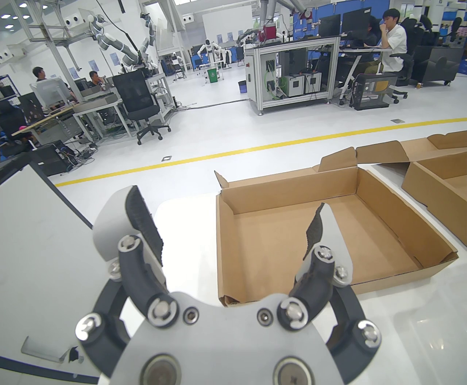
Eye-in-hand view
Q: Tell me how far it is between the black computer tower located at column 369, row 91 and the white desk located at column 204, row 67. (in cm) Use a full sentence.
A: The actual distance between the black computer tower located at column 369, row 91 and the white desk located at column 204, row 67 is close to 561.6 centimeters.
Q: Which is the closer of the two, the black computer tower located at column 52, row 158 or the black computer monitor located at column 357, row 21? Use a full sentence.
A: Checking the black computer tower located at column 52, row 158 against the black computer monitor located at column 357, row 21, the one with less depth is the black computer monitor.
